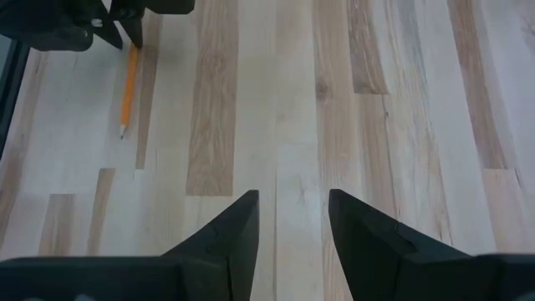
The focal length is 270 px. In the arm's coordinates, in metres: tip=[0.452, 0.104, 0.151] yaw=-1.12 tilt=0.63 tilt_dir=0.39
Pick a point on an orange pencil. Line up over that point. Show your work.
Orange pencil: at (132, 54)
Where the gripper would land: (272, 215)
Error right in the image ~ -0.157 m
Error up in the image ~ 0.175 m
Image right, in the arm's axes = (cos(yaw), sin(yaw)) = (cos(-1.12), sin(-1.12)) = (0.436, -0.900)
Image up, in the arm's axes = (-sin(yaw), cos(yaw)) = (0.900, 0.436)
Move = error right * image right + error up * image up = -0.157 * (0.436, -0.900) + 0.175 * (0.900, 0.436) = (0.089, 0.218) m
New position = tip + move = (0.452, 0.104) + (0.089, 0.218) = (0.541, 0.322) m
Distance to move = sqrt(0.089**2 + 0.218**2) = 0.235 m
Lined up before moving (within 0.02 m)? 0.235 >= 0.02, so no
